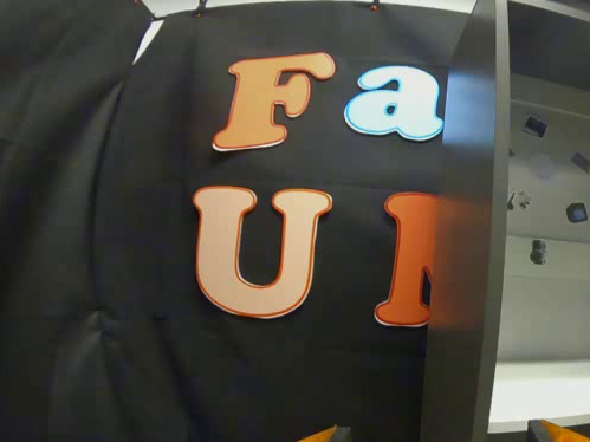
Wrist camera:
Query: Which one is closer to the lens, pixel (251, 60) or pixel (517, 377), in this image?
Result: pixel (517, 377)
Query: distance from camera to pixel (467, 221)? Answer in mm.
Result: about 389 mm
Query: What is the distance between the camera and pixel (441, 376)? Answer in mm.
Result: about 439 mm
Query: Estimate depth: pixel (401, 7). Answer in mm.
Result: about 932 mm
